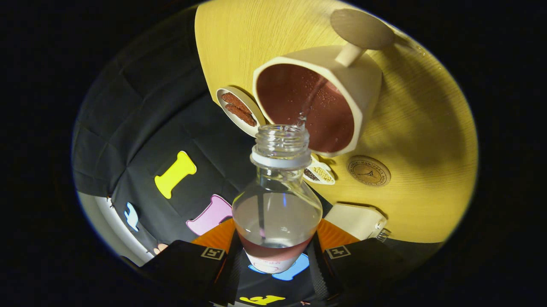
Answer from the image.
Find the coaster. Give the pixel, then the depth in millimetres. 369,170, 241 mm
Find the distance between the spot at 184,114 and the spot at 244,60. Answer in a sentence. The distance is about 698 mm.
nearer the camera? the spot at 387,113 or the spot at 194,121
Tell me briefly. Should be the spot at 387,113.
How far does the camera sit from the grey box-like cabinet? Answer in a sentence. This photo doesn't show any grey box-like cabinet.
